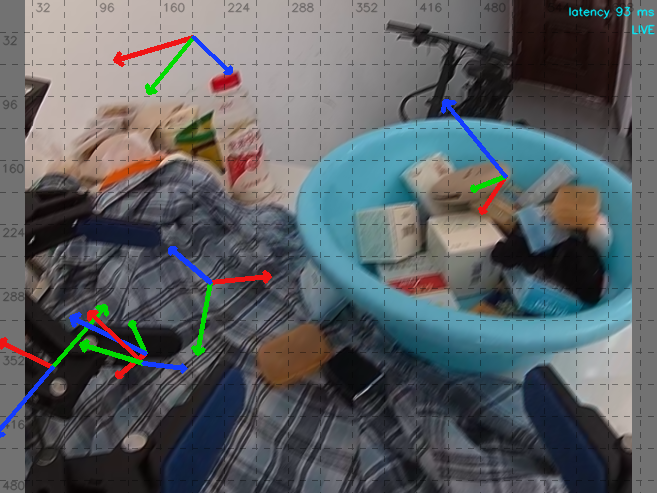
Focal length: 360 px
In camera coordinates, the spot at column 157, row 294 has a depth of 35cm.
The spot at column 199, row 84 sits 86cm from the camera.
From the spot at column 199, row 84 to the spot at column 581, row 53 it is 374cm.
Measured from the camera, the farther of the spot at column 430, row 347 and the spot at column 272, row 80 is the spot at column 272, row 80.
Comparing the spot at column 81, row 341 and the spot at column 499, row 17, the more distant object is the spot at column 499, row 17.
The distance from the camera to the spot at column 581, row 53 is 262cm.
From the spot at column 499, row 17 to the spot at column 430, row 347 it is 356cm.
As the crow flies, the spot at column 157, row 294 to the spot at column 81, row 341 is 24cm.
